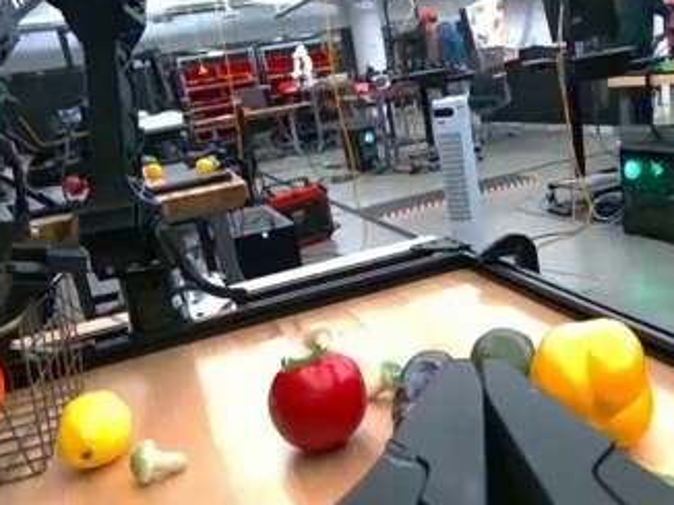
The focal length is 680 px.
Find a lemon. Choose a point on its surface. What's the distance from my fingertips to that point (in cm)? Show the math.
Where the fingertips would meet: at (472, 398), depth ≈ 10.9 cm
Lemon: at (94, 419), depth ≈ 50.0 cm
Ahead = object depth − fingertip depth = 50.0 − 10.9 = 39.1 cm
Right of the fingertips ≈ -24.3 cm
Down from the fingertips ≈ 8.2 cm
Total distance = √(ahead² + right² + down²) = √(39.1² + (-24.3)² + 8.2²) = 46.8 cm
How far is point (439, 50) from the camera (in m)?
5.396
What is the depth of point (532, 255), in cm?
86.6
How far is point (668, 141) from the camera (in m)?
3.473
